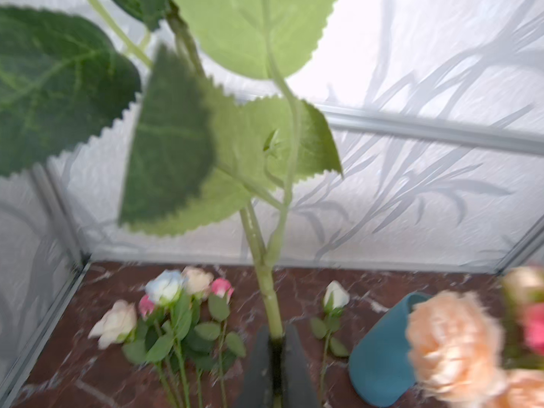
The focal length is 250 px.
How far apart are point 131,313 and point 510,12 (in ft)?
2.69

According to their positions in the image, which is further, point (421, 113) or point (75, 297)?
point (75, 297)

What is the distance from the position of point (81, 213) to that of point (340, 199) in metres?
0.58

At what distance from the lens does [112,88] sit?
0.226ft

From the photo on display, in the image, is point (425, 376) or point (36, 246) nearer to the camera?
point (425, 376)

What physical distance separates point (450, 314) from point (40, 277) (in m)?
0.70

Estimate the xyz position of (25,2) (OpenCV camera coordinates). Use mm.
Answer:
(-337, -260, 349)

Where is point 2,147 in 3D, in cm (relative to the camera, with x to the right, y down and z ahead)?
(-5.7, -1.1, 5.5)

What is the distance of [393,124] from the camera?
1.538ft

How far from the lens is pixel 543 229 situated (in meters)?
0.68

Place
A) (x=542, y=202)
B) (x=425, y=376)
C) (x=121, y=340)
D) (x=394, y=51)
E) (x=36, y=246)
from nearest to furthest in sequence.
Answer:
(x=425, y=376), (x=394, y=51), (x=121, y=340), (x=36, y=246), (x=542, y=202)

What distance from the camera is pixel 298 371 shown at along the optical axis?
7.1cm

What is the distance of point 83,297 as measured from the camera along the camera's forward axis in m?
0.55

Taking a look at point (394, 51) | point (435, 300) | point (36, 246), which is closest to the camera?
point (435, 300)

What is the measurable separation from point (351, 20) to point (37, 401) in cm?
74.7

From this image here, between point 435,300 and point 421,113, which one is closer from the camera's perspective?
point 435,300

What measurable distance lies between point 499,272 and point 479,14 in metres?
0.72

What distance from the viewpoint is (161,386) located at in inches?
17.88

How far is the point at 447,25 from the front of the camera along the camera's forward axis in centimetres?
39.8

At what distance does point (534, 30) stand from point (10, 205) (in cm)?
94.1

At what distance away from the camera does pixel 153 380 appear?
45.9 centimetres

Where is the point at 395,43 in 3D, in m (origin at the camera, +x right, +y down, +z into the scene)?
(0.208, -0.251, 0.411)

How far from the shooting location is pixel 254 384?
2.67 inches
